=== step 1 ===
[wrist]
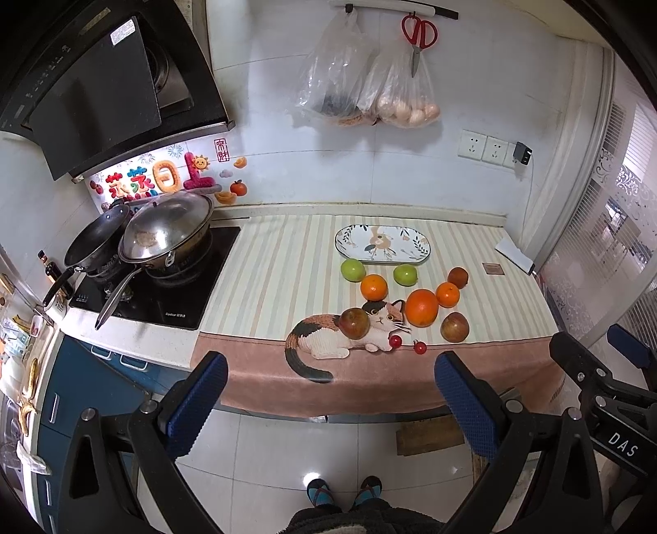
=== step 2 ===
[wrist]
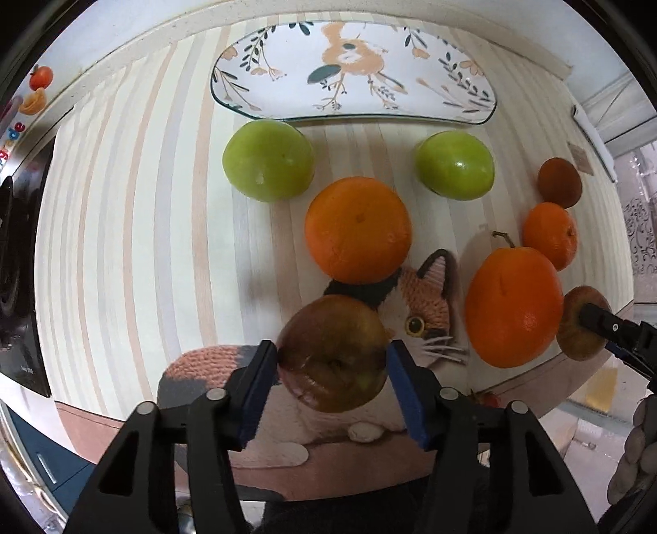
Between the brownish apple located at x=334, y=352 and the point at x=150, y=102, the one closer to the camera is the brownish apple located at x=334, y=352.
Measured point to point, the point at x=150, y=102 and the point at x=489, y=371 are 17 in apart.
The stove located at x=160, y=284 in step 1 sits 25 in from the camera.
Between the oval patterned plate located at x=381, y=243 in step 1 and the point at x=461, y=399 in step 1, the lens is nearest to the point at x=461, y=399 in step 1.
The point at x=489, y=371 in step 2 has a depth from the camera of 7 in.
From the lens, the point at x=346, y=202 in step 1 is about 32 in away.
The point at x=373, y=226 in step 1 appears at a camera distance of 30 in.
